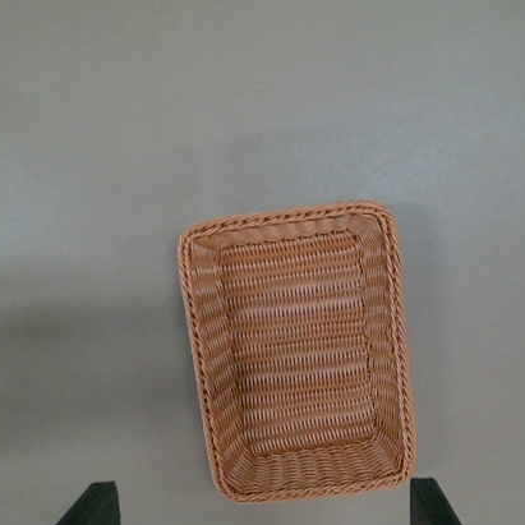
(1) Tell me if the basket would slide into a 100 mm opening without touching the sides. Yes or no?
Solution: no
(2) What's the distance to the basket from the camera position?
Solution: roughly 604 mm
